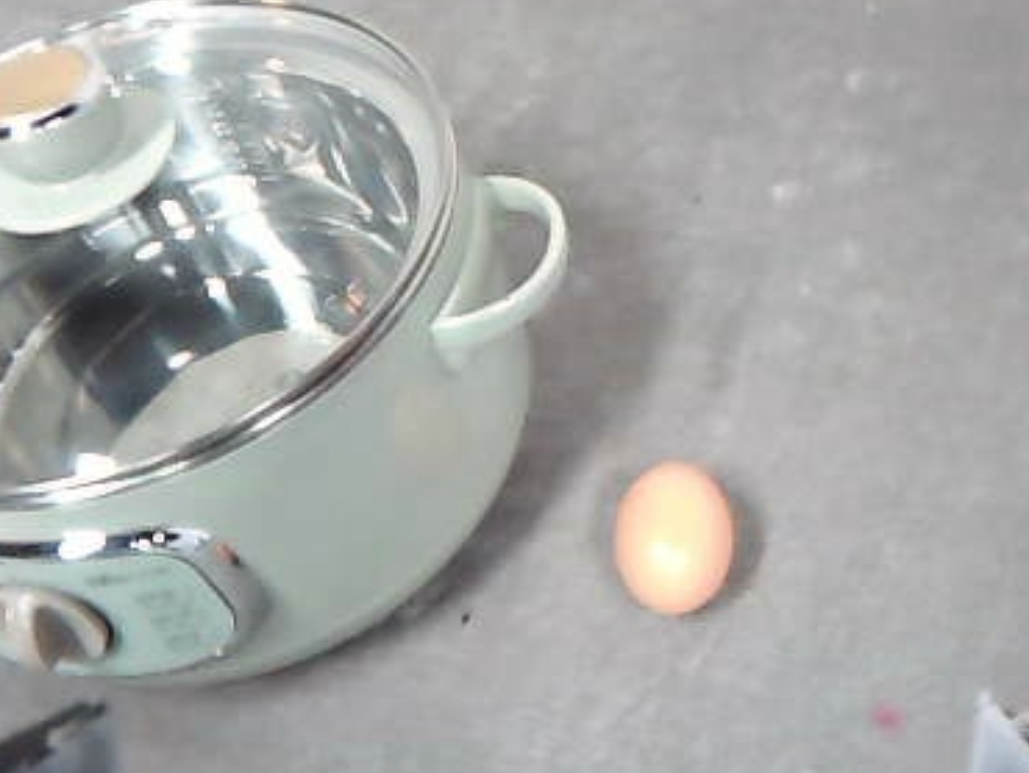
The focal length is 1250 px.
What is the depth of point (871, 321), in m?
0.52
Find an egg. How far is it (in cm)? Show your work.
Location: (677, 538)
Edges: (675, 460), (675, 615)
Size in pixels = 615 − 460 = 155 px
Actual size ≈ 5.7 cm
Distance = focal length × actual size / size in pixels = 1250 × 5.7 / 155 = 46.0 cm
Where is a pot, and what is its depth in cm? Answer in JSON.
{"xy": [162, 332], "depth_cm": 52.0}
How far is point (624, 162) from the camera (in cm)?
60.0
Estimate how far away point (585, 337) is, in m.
0.54
